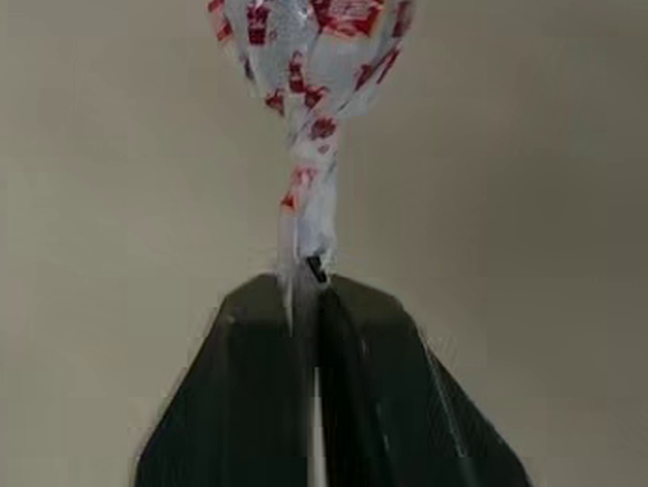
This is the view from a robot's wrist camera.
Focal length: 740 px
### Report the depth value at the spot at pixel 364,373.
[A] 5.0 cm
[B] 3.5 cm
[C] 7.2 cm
[C]

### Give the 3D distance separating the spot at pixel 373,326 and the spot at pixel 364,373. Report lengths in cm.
0.7 cm

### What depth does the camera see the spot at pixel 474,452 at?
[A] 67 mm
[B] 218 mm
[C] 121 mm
[A]

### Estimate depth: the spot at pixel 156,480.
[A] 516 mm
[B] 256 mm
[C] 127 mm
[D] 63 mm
[D]

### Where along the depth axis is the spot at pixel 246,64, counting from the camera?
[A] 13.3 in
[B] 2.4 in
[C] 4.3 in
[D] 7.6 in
[C]

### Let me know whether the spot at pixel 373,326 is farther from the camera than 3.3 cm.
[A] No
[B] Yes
[B]

